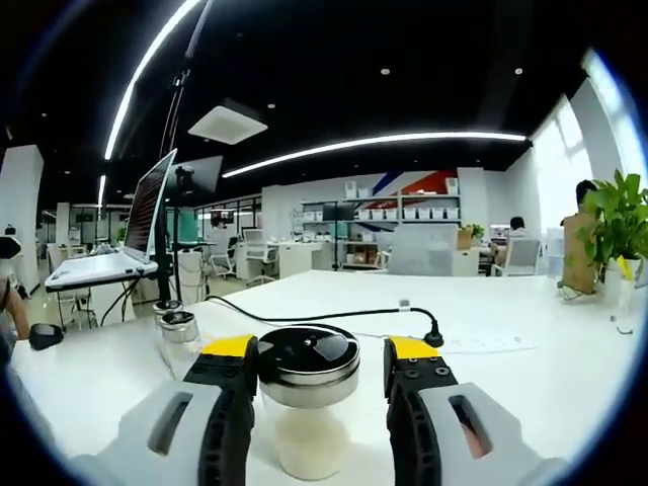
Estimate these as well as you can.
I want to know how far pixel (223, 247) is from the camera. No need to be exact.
2.40 m from the camera.
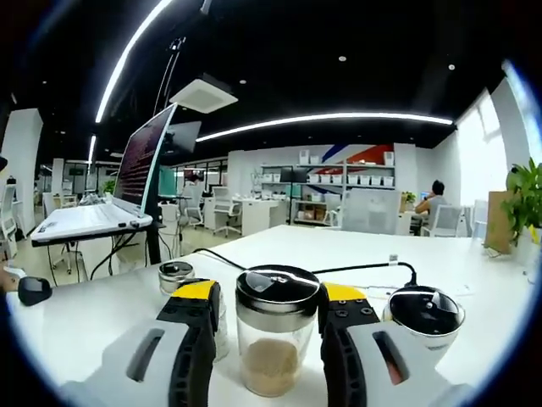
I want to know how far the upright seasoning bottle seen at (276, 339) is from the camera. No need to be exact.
0.08 m from the camera.
